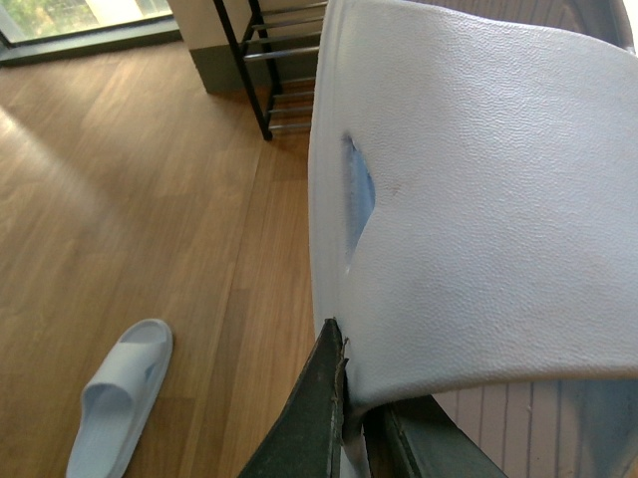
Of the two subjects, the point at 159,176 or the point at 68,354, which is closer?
the point at 68,354

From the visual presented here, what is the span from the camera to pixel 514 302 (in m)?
0.059

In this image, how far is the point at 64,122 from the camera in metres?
1.123

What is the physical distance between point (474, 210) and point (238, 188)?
2.611ft

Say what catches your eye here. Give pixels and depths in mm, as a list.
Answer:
- held slide [479,198]: 65 mm

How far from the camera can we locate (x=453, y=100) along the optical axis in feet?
0.239

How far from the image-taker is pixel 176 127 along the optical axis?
100.6 cm

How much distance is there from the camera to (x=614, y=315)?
5.7cm

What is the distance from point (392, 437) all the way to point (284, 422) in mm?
17

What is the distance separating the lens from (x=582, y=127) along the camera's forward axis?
7.1 cm

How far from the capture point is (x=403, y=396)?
63 millimetres

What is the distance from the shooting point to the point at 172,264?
29.21 inches

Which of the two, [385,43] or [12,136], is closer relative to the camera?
[385,43]

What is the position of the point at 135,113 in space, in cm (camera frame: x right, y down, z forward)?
(-50.9, -36.1, 109.1)

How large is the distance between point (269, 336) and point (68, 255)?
49.2 cm

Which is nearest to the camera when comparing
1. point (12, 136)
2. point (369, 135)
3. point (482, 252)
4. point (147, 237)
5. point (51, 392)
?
point (482, 252)

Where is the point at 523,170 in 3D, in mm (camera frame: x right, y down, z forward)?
(34, -12, 66)

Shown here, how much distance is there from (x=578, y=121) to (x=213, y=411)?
596mm
